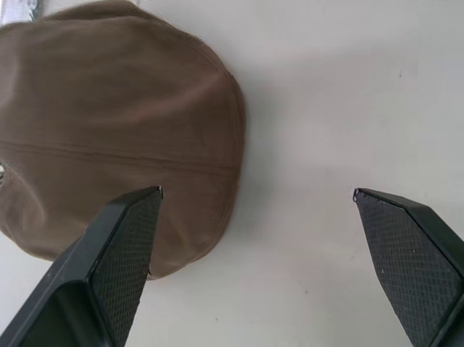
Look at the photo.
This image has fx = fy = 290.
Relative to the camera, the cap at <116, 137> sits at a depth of 15.1 cm.
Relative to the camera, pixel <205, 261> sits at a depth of 17.8 cm.
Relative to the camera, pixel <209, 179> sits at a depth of 16.8 cm.
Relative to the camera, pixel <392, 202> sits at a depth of 8.0 cm.
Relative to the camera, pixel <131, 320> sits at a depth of 7.3 cm.
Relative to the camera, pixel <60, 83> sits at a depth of 15.5 cm.
